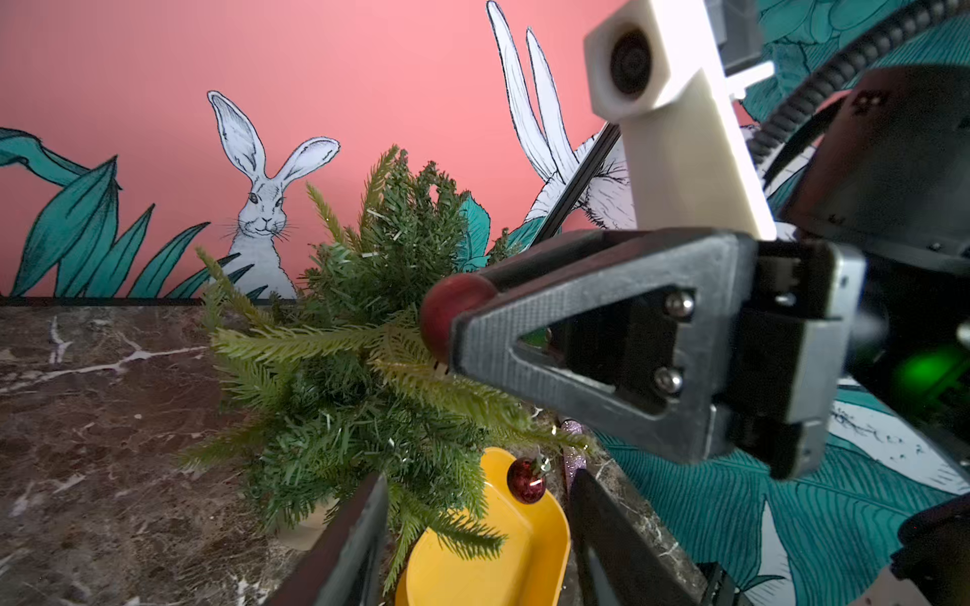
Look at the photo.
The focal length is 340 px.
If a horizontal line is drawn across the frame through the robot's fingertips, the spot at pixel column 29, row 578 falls below it.
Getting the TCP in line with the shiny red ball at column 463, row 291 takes 0 cm left and 4 cm up.
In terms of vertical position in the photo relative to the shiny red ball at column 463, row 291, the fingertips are further down.
